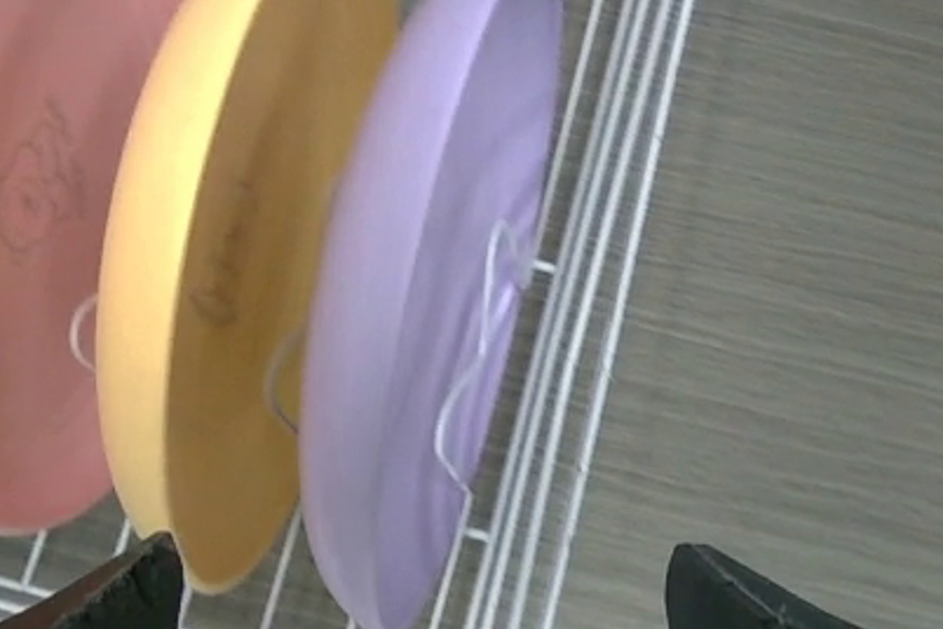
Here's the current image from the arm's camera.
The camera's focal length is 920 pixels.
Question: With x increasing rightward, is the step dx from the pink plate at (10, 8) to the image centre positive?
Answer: Yes

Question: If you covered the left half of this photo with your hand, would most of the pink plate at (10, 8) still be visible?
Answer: No

